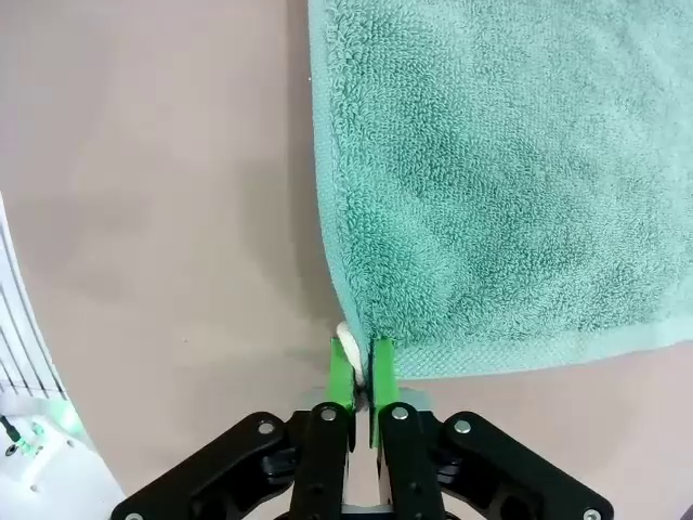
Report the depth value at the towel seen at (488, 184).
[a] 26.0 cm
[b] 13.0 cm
b
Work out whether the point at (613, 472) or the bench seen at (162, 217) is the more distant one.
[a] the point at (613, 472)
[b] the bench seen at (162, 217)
a
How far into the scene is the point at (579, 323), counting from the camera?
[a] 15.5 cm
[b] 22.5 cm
a
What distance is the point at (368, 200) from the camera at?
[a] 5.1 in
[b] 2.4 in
a
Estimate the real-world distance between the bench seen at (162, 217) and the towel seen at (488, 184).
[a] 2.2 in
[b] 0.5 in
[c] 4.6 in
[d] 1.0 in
c
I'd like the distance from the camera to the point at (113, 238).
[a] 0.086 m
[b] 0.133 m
b
